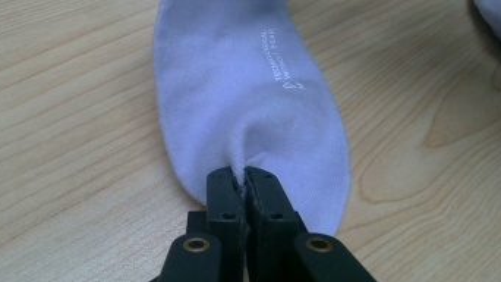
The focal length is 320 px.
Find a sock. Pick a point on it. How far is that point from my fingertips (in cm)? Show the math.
Where the fingertips would meet: at (233, 197), depth ~ 11.4 cm
Sock: at (248, 112), depth ~ 10.2 cm
Ahead = object depth - fingertip depth = 10.2 - 11.4 = -1.2 cm
Right of the fingertips ~ 0.4 cm
Down from the fingertips ~ -2.8 cm
Total distance = sqrt(ahead**2 + right**2 + down**2) = sqrt((-1.2)**2 + 0.4**2 + (-2.8)**2) = 3.1 cm
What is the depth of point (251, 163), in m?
0.101
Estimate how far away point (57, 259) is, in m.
0.107
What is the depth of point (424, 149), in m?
0.137
